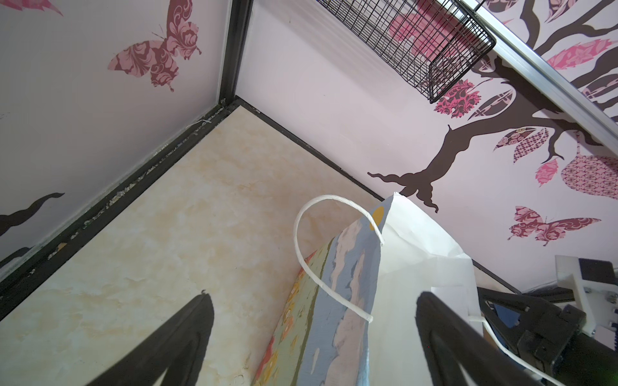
### Of the point at (103, 90) and the point at (257, 157), which lies nearer to the camera? Tell me briefly.
Looks like the point at (103, 90).

### what depth is the point at (559, 64) at
(Unit: centimeters) Answer in a sentence.
It's 37.8 cm away.

### Checking: how far is the point at (225, 316) from my camera right now? (Unit: centimeters) Answer in a sentence.
I'd estimate 34.8 cm.

### Camera-wise, the point at (259, 330) or the point at (273, 226), which is closer? Tell me briefly.
the point at (259, 330)

### Could you estimate how far the point at (153, 17) is from the camera? (Unit: centimeters) Answer in a sentence.
It's roughly 30.6 cm from the lens.

### How far is the point at (259, 330) located from the point at (559, 64)? (Unit: centimeters) Tell me briefly.
Approximately 67.4 cm.

